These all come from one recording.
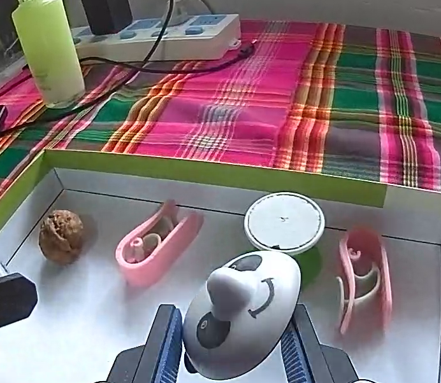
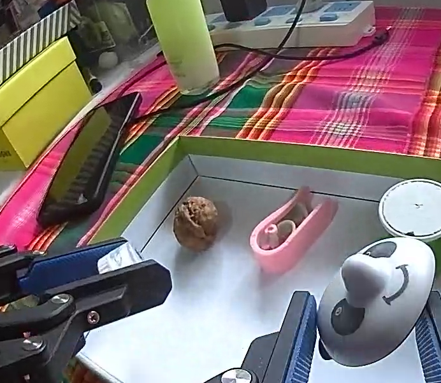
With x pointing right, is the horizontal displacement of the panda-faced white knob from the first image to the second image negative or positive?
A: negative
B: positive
B: positive
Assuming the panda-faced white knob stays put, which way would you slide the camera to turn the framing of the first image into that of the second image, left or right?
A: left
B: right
A: left
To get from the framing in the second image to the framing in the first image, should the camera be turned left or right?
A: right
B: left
A: right
